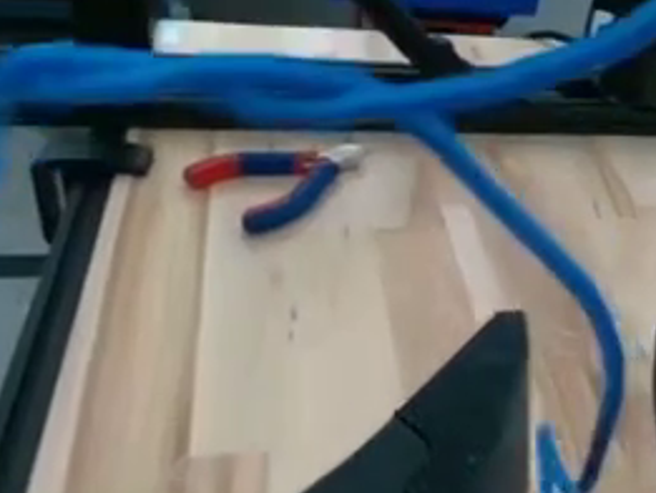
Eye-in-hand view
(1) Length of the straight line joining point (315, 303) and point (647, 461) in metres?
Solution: 0.173 m
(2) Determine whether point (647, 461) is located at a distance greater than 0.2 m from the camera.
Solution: Yes
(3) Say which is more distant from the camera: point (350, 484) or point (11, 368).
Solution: Point (11, 368)
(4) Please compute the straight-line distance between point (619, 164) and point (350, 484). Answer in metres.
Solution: 0.511 m
